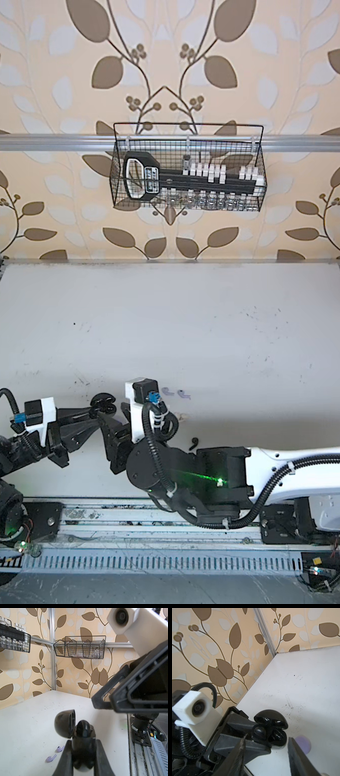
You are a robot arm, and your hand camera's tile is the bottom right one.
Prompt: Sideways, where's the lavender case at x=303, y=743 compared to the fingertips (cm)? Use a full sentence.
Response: To line the gripper up with the lavender case at x=303, y=743, it needs to move 11 centimetres right.

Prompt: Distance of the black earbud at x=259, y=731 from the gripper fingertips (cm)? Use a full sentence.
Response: Distance from the claw tips to the black earbud at x=259, y=731 is estimated at 3 centimetres.

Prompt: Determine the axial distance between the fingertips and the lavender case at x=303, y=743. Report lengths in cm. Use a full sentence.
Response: The approach-axis offset between the TCP and the lavender case at x=303, y=743 is 13 centimetres.

